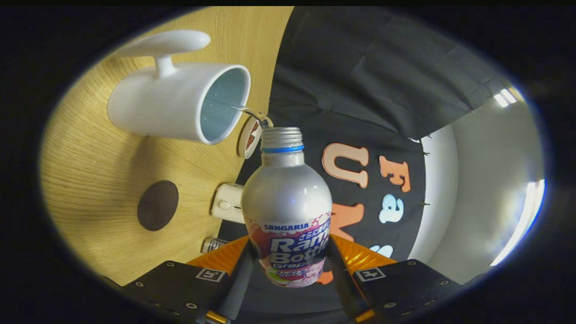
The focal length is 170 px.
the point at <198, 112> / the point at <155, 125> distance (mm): 39
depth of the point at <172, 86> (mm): 74
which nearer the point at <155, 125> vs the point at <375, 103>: point at <155, 125>
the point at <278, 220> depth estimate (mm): 94
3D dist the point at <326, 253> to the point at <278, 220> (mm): 69
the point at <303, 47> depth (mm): 600
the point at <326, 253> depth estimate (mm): 124
